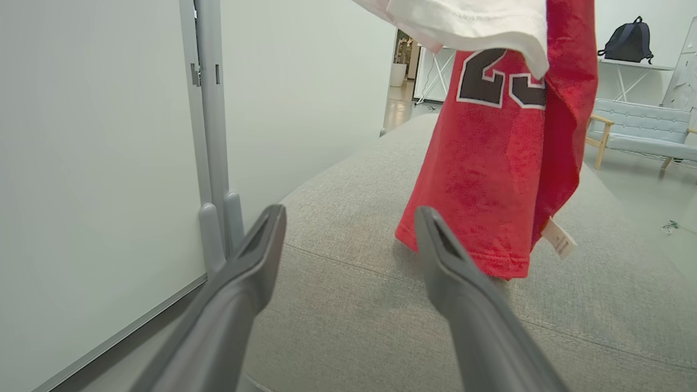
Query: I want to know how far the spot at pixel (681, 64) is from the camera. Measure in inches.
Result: 106.9 inches, roughly.
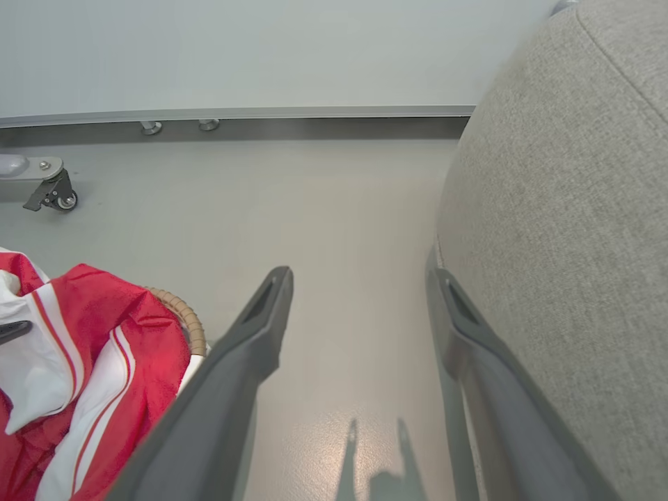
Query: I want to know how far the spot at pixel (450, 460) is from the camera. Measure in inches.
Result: 13.3 inches, roughly.
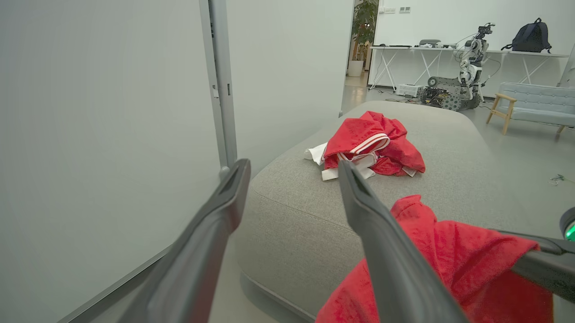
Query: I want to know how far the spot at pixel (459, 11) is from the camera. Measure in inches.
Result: 115.5 inches, roughly.
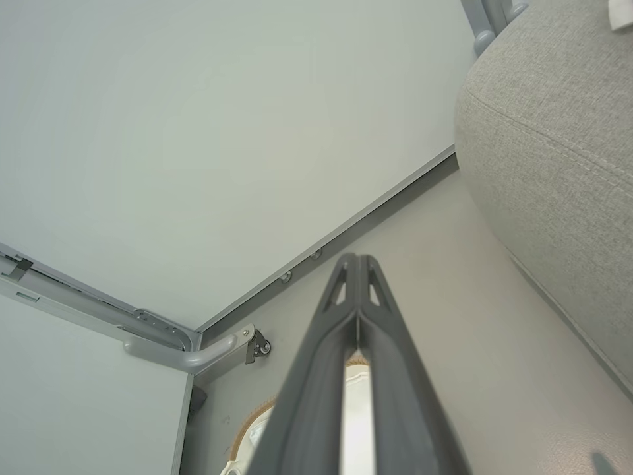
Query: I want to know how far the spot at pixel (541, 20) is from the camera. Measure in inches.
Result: 10.0 inches, roughly.
